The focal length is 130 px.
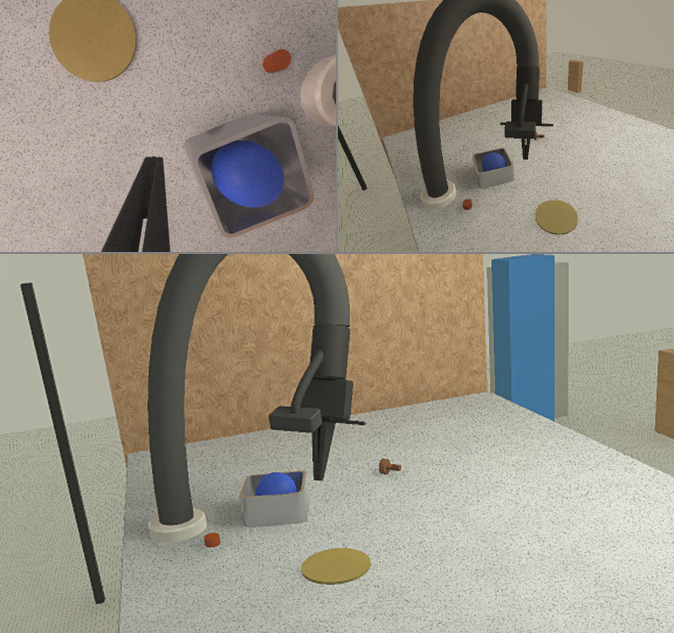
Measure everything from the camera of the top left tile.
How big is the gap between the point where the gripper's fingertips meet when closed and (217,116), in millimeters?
111

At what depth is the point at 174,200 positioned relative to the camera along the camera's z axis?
0.185 meters

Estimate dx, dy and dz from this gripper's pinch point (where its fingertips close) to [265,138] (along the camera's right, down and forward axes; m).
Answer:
(0.131, -0.011, 0.067)

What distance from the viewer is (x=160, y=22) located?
0.157 m

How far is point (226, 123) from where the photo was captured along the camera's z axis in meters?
0.171

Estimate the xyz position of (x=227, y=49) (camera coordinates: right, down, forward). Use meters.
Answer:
(0.072, -0.094, 0.164)

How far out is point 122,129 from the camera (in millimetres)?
170

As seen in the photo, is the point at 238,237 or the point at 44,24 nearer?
the point at 44,24

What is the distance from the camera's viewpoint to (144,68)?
6.39 inches

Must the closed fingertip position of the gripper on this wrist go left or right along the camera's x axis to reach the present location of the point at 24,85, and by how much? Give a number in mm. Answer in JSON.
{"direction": "left", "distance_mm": 159}

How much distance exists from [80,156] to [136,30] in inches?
6.67

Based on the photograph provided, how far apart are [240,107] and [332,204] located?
0.204 m

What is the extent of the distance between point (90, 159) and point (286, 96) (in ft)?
0.874

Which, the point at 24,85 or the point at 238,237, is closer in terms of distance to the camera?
the point at 24,85

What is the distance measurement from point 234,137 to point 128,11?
0.180 meters

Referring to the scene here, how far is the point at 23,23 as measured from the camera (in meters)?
0.151

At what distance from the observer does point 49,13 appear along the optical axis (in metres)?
0.151

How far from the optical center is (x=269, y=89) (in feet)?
0.564

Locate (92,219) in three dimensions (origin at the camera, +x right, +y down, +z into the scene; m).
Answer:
(-0.104, 0.127, 0.183)

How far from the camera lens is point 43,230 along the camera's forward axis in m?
0.182

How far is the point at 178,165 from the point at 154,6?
0.194 meters

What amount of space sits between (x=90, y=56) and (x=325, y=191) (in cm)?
36.4

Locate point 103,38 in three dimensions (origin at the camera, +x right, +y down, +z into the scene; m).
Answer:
(-0.073, -0.099, 0.152)

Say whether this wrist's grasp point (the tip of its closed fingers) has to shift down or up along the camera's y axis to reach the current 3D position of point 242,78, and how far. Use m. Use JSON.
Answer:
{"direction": "up", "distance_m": 0.085}
